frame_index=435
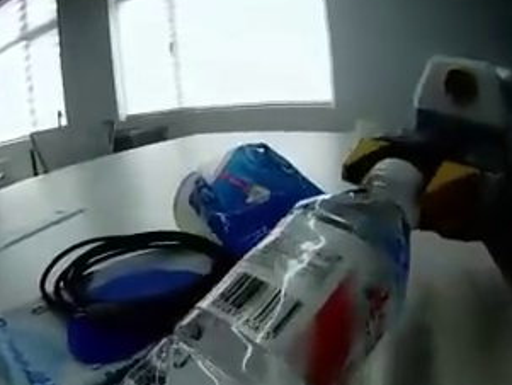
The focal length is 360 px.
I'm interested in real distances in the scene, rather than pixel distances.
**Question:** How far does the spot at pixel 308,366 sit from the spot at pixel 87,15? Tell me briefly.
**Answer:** The distance is about 350.8 centimeters.

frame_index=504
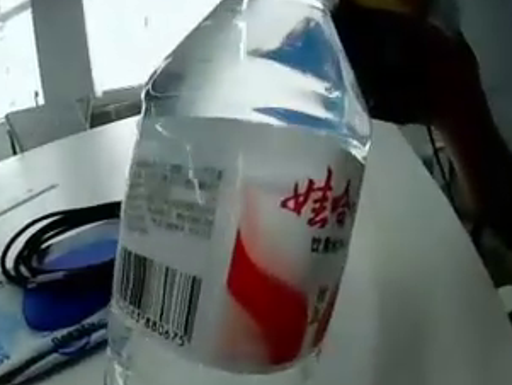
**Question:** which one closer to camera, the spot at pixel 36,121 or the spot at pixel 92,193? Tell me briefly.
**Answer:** The spot at pixel 92,193 is closest.

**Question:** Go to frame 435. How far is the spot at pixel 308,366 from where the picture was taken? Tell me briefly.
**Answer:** 9.8 centimeters.

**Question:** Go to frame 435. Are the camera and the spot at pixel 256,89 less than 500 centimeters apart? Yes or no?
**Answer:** yes

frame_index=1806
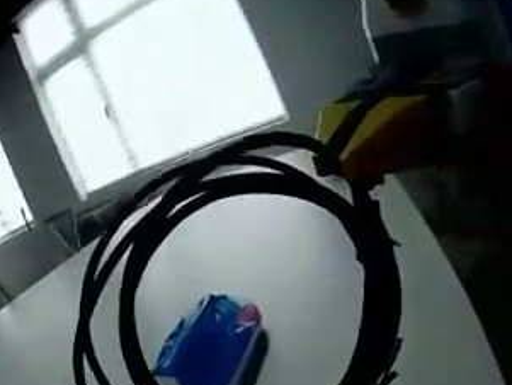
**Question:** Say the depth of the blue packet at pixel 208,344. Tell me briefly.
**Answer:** The depth is 30.7 centimeters.

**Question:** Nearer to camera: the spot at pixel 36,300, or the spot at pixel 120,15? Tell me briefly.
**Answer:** It's the spot at pixel 36,300.

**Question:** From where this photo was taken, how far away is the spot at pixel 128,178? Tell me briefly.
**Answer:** I'd estimate 267.6 centimeters.

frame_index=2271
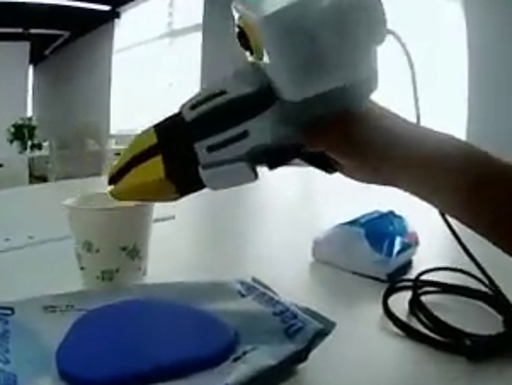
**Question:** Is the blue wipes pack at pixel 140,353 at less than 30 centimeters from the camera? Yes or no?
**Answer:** yes

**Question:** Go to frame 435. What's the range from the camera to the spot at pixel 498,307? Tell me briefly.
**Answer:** Roughly 22.4 centimeters from the viewpoint.

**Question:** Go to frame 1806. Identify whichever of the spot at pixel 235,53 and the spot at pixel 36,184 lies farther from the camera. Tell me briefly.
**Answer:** I think the spot at pixel 36,184.

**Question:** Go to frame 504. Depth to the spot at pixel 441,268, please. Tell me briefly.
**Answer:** Looks like 23.5 centimeters.

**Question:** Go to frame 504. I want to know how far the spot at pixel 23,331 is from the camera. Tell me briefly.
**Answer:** I'd estimate 16.0 centimeters.

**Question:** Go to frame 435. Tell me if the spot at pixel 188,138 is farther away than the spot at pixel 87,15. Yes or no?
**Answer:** no

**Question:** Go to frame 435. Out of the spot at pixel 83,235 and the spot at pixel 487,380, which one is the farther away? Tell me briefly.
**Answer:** The spot at pixel 83,235 lies farther out.

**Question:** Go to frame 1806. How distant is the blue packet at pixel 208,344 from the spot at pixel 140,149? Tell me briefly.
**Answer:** About 249.3 centimeters apart.

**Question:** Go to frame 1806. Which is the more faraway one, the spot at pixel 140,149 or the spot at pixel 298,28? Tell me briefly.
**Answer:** Looks like the spot at pixel 140,149.

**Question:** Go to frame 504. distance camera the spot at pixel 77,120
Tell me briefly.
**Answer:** Close to 163.5 centimeters.

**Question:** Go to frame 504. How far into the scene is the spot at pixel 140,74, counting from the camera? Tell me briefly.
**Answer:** Its depth is about 272.2 centimeters.

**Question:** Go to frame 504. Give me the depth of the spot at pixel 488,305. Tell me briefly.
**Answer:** Depth: 18.9 centimeters.

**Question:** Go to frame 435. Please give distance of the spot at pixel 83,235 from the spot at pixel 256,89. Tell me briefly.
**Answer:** Straight line: 231.1 centimeters.

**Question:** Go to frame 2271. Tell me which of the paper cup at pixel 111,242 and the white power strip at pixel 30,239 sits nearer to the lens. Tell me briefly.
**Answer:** The paper cup, I think.

